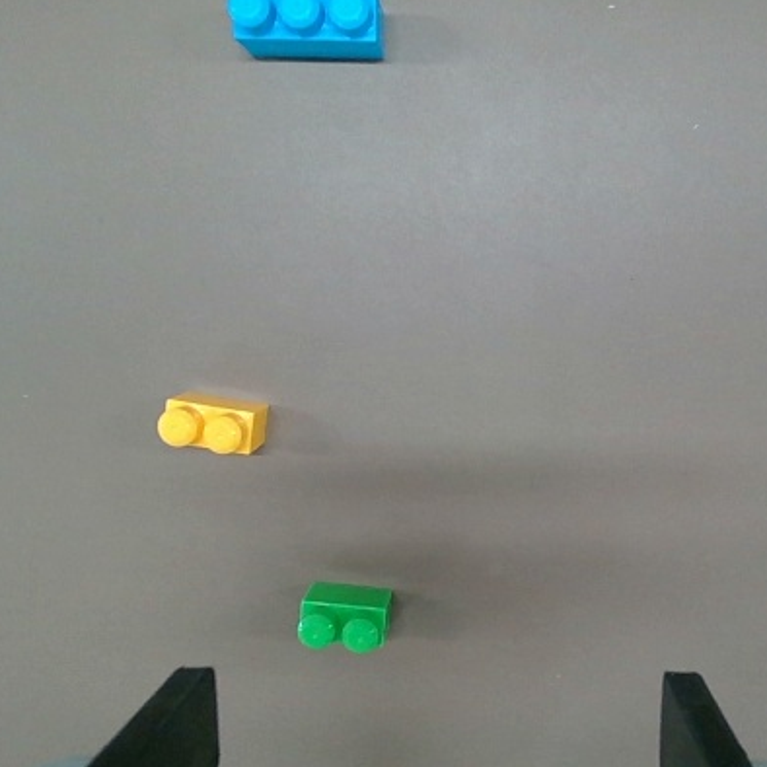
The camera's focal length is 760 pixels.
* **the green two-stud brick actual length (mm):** 65
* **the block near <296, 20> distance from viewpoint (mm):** 476
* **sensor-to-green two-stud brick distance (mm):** 548
